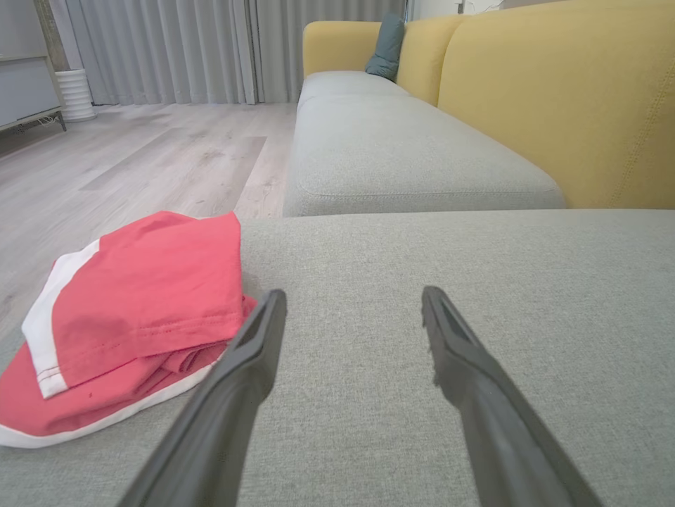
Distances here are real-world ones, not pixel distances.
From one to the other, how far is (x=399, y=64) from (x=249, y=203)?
1.46 metres

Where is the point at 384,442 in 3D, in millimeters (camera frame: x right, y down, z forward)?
(28, 112, 197)

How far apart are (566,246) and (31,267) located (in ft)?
4.48

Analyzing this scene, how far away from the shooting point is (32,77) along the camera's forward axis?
2.27 m

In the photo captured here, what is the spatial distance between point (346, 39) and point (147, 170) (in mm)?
1685

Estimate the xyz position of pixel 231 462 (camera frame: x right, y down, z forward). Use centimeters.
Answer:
(-2.0, 4.0, 6.4)

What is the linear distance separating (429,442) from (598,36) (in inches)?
33.09

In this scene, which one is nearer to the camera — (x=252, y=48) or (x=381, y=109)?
(x=381, y=109)

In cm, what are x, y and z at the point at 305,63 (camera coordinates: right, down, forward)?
(-24.3, -145.5, 267.6)

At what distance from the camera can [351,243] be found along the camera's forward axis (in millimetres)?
393

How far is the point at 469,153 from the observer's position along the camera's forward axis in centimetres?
74.5

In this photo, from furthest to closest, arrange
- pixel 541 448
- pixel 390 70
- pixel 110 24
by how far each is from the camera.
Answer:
pixel 110 24, pixel 390 70, pixel 541 448

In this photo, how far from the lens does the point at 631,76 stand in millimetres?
568

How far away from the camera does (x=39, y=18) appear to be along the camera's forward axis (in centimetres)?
261.7

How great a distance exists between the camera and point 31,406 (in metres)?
0.20

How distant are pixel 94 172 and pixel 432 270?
2018mm

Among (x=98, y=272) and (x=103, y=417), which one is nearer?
(x=103, y=417)

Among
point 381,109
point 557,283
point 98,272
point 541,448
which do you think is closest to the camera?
point 541,448

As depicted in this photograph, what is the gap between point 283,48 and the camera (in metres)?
3.40

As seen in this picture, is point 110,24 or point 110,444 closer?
point 110,444

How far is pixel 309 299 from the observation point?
0.996ft

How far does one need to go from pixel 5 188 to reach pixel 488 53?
211.9 centimetres

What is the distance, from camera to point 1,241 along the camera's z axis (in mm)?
1176
